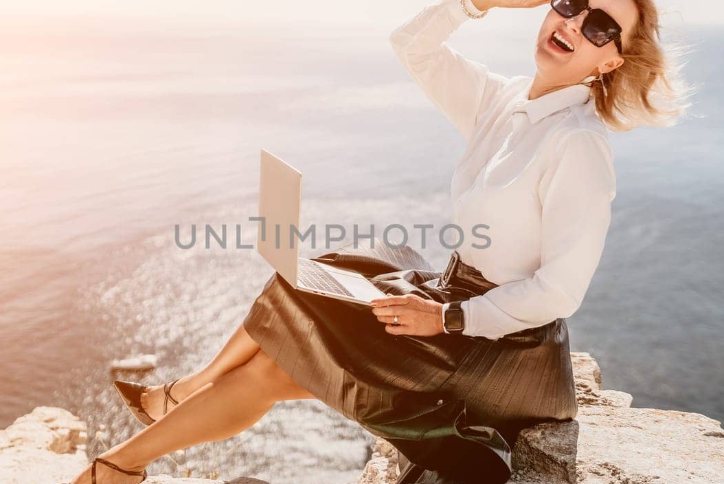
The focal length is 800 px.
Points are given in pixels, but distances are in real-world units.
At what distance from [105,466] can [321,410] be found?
3726 millimetres

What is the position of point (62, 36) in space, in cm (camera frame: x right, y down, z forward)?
(-2228, -1528, 5868)

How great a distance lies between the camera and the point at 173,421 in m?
2.45

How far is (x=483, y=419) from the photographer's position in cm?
245

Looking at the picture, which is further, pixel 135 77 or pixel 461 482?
pixel 135 77

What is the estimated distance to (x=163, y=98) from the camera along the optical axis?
21139mm

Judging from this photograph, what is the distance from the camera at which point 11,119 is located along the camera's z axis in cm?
1672

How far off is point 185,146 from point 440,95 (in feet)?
39.3

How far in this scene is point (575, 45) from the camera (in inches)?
93.0

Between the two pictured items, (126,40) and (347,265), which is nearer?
(347,265)

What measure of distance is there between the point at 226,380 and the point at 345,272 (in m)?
0.51

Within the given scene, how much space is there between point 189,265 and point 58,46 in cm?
4286

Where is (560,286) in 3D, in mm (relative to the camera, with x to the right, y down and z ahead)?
(542, 121, 2214)

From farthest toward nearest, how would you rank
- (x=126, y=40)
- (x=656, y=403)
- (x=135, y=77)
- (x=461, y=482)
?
(x=126, y=40) → (x=135, y=77) → (x=656, y=403) → (x=461, y=482)

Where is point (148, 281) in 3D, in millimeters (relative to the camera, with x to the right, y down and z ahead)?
(-2083, 384, 7725)

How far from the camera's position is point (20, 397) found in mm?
5801

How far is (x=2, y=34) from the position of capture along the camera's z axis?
55713 mm

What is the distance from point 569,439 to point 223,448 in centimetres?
353

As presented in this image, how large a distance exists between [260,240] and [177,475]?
11.1 feet

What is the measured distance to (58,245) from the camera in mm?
8464

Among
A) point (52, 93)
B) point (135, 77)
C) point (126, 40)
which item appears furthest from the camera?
point (126, 40)

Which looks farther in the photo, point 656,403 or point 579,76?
point 656,403

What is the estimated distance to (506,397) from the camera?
8.04 feet
